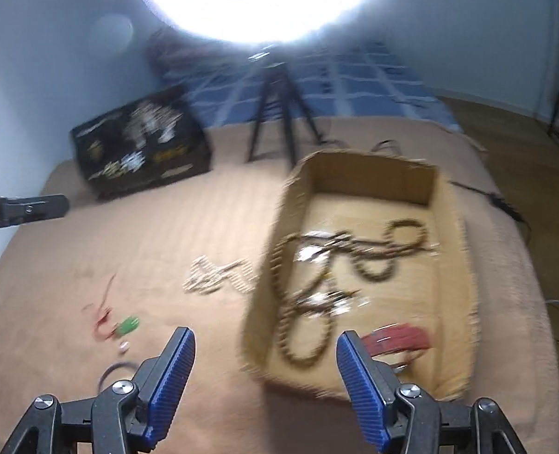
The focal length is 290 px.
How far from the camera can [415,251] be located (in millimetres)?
288

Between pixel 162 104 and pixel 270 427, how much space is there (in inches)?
17.33

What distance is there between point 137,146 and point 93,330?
0.291 m

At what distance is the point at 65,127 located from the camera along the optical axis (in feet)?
2.031

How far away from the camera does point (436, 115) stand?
0.541 m

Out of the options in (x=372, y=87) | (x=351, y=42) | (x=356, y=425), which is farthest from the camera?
(x=351, y=42)

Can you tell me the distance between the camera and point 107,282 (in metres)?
0.325

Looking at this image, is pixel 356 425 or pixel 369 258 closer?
pixel 356 425

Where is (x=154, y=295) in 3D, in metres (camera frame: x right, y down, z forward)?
(-0.144, 0.077, 0.300)

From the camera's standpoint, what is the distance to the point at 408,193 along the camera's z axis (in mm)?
331

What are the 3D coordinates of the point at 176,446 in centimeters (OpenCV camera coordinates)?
(-8.9, 19.2, 18.3)

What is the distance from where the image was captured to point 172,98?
15.06 inches

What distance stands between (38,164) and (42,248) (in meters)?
0.316

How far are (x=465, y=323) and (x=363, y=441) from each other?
0.125m

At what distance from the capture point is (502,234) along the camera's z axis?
0.968 feet

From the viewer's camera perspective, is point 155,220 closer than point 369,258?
No

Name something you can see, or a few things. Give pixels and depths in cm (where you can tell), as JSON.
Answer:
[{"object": "red bracelet", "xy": [399, 337]}, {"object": "cardboard box", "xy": [293, 214], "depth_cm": 30.4}, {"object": "long brown bead necklace", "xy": [372, 251]}]

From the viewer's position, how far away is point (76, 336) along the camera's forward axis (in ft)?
0.886
